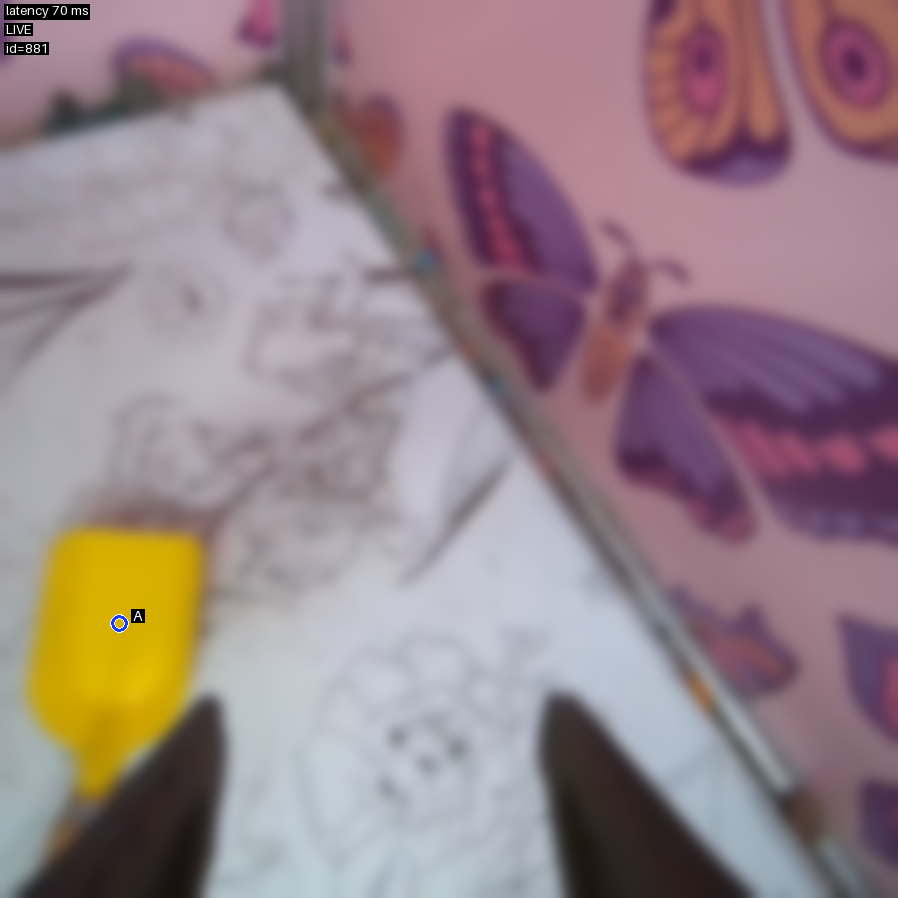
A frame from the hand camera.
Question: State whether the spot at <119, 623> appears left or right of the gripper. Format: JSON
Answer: {"result": "left"}

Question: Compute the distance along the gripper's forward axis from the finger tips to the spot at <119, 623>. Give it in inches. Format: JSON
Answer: {"result_in": 4.3}

